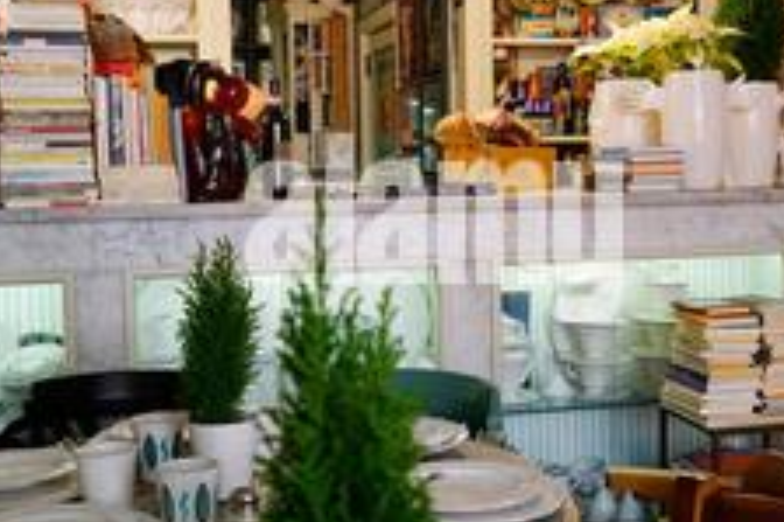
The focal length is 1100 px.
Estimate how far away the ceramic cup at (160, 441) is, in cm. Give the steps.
Edge pixels: (153, 412), (153, 478)
Physical size ≈ 9.4 cm
Size in pixels = 478 - 412 = 66 px
Distance = focal length · physical size / size in pixels = 1100 · 9.4 / 66 = 156.7 cm
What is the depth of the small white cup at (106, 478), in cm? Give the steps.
Edge pixels: (105, 440), (105, 507)
Physical size ≈ 8.5 cm
Size in pixels = 507 - 440 = 67 px
Distance = focal length · physical size / size in pixels = 1100 · 8.5 / 67 = 139.6 cm
